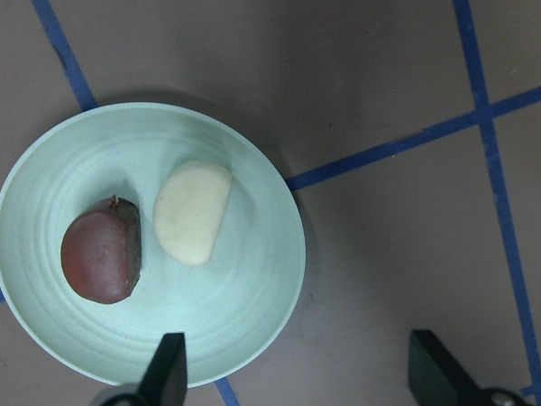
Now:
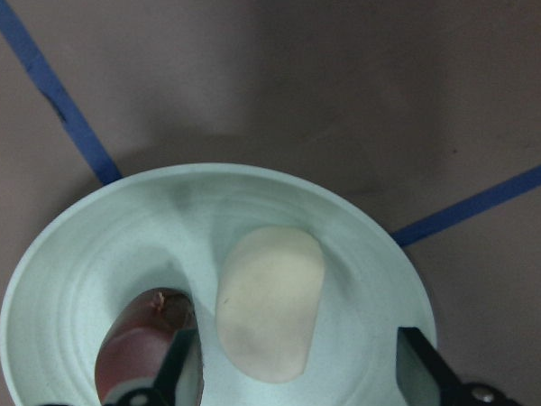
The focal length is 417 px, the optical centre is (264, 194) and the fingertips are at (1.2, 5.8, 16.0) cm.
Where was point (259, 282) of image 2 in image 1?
[184, 187]
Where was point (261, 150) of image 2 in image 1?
[199, 107]
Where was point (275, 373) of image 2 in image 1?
[190, 256]
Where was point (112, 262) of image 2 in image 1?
[84, 175]
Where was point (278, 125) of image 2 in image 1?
[212, 91]
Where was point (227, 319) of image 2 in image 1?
[161, 212]
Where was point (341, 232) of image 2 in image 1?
[249, 171]
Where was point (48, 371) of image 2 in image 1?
[23, 253]
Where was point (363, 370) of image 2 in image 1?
[259, 281]
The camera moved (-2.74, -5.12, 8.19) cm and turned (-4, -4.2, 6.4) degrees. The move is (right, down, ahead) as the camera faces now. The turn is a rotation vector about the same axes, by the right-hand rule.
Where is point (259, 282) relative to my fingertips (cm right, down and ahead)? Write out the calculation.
Same point in image 1: (184, 187)
Lens distortion: small
Without the rotation = (184, 187) rotated by (4, 4.2, -6.4) degrees = (213, 165)
Disparity in y = 165 - 282 = -117 px
Pixels from centre = 165 - 194 = -29 px
Depth = (focal length * move down - pixels from centre * move ahead) / disparity = (417 * (-5.12) - (-29) * 8.19) / (-117) = (-2135.04 - (-237.51)) / (-117) = -1897.53 / (-117) = 16.2 cm
Right of the camera = (x - centre x) * depth / focal length = (259 - 264) * 16.2 / 417 = -0.2 cm
Down from the camera = (y - centre y) * depth / focal length = (282 - 194) * 16.2 / 417 = 3.4 cm
From the fingertips = (right, down, depth) - fingertips = (-0.2, 3.4, 16.2) - (1.2, 5.8, 16.0) = (-1.4, -2.4, 0.2) cm
Between the fingers? no
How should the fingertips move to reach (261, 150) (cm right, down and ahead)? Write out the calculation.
Same point in image 1: (199, 107)
Lens distortion: small
Without the rotation = (199, 107) rotated by (4, 4.2, -6.4) degrees = (218, 83)
Disparity in y = 83 - 150 = -67 px
Pixels from centre = 83 - 194 = -111 px
Depth = (focal length * move down - pixels from centre * move ahead) / disparity = (417 * (-5.12) - (-111) * 8.19) / (-67) = (-2135.04 - (-909.09)) / (-67) = -1225.95 / (-67) = 18.3 cm
Right of the camera = (x - centre x) * depth / focal length = (261 - 264) * 18.3 / 417 = -0.1 cm
Down from the camera = (y - centre y) * depth / focal length = (150 - 194) * 18.3 / 417 = -1.9 cm
From the fingertips = (right, down, depth) - fingertips = (-0.1, -1.9, 18.3) - (1.2, 5.8, 16.0) = (-1.3, -7.7, 2.3) cm
Between the fingers? no
